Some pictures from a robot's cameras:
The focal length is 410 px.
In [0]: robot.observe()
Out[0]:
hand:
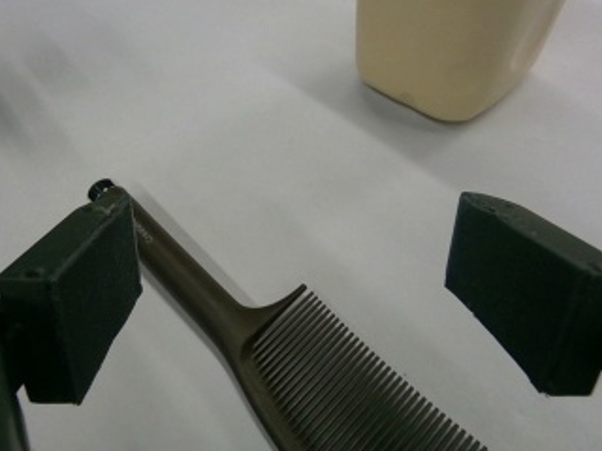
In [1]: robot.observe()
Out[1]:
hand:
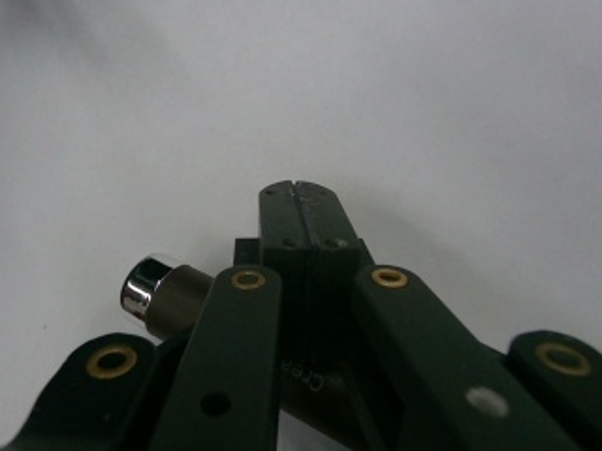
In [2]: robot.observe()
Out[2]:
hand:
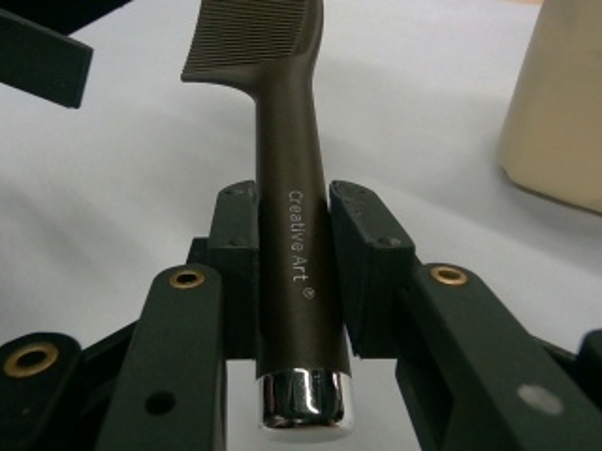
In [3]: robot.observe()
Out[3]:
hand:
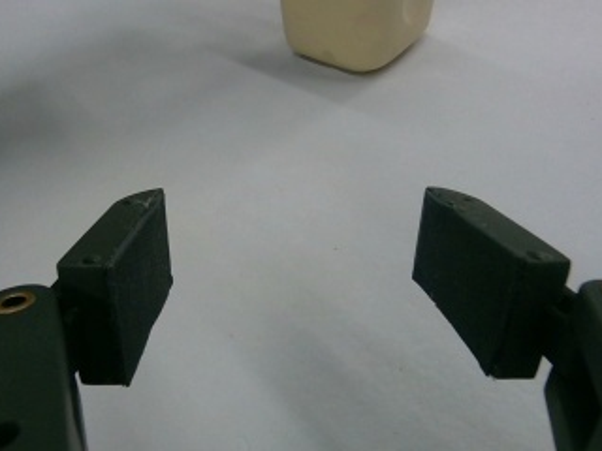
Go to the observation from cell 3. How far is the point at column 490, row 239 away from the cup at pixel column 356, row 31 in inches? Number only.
8.0
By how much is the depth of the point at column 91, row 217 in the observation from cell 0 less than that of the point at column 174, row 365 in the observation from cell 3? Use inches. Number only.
2.9
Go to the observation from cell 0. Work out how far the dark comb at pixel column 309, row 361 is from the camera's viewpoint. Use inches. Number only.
6.3
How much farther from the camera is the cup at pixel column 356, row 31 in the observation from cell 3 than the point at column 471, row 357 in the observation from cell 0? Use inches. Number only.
3.3
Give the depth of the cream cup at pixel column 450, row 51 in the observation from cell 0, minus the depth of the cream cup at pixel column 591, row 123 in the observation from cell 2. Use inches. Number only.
1.5
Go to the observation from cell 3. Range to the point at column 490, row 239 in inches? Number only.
3.2
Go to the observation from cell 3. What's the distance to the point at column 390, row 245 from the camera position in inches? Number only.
7.4
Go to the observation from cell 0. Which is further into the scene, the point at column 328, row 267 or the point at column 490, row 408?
point at column 328, row 267
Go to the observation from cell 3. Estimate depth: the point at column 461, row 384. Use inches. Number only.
5.8
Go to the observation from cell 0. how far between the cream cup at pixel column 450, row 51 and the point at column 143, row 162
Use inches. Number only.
6.8
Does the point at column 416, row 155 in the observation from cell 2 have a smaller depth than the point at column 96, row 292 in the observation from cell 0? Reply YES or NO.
NO
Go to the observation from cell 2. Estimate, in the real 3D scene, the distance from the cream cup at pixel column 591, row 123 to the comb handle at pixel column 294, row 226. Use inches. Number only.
5.0
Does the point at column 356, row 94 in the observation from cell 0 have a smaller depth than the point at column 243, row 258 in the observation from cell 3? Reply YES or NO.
NO
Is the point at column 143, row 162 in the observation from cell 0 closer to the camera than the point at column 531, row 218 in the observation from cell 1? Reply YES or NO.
NO
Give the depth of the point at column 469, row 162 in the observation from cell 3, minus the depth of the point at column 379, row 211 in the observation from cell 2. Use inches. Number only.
5.0
